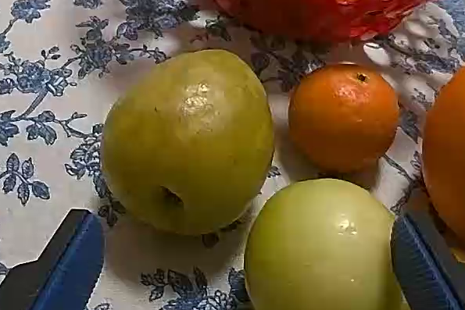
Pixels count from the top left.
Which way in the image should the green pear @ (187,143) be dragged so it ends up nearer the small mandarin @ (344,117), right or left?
Right

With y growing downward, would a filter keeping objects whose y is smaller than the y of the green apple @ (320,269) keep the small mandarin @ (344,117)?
Yes

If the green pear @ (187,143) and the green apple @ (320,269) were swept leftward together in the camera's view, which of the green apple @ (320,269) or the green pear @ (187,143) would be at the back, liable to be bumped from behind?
The green apple

